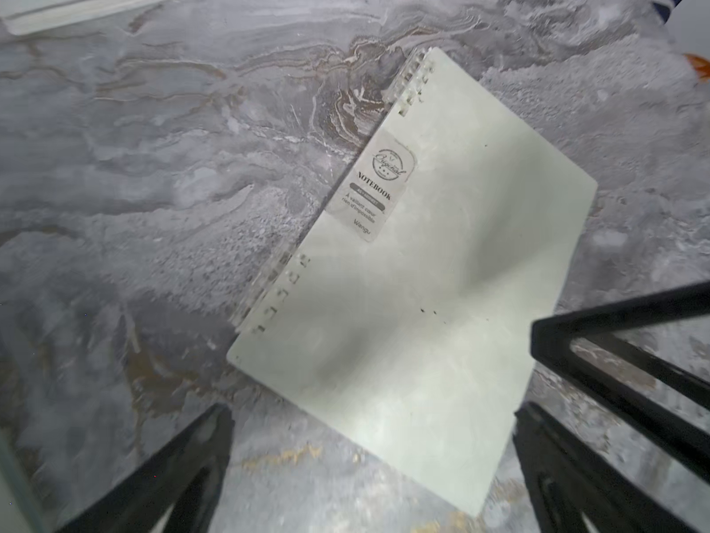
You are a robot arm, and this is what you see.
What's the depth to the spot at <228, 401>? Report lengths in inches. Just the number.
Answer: 5.8
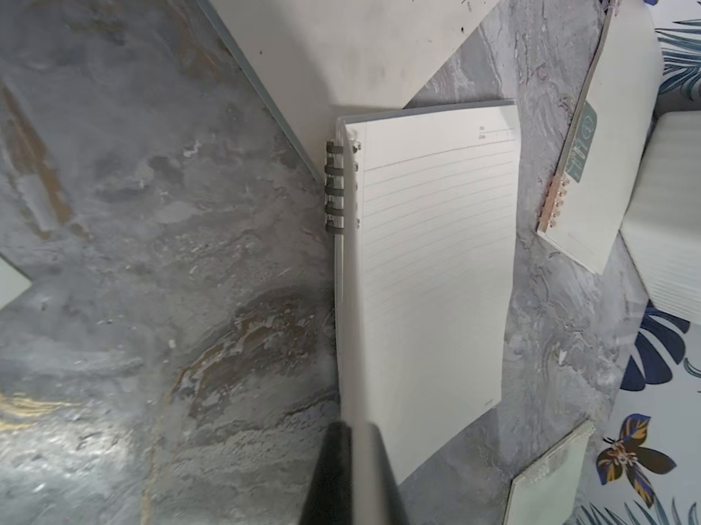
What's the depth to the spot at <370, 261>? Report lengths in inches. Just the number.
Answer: 9.2
